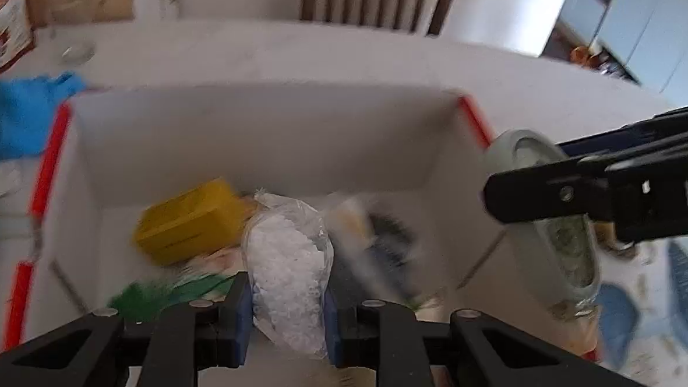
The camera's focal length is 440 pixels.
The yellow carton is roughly 0.041 m across.
